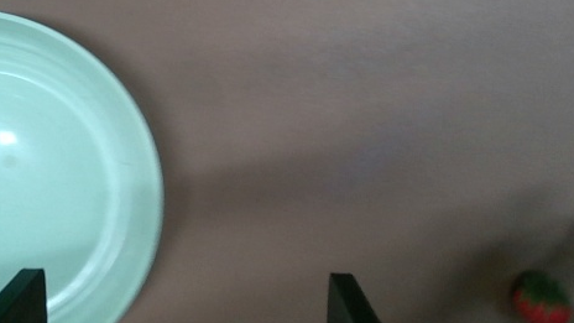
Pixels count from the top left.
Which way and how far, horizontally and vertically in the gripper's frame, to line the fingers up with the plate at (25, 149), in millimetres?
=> left 97mm, up 36mm
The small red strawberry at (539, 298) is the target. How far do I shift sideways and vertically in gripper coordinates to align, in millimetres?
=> right 219mm, down 68mm
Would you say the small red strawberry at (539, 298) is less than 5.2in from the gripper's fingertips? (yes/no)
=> no
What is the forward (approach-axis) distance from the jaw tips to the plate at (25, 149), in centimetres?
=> 10.6cm
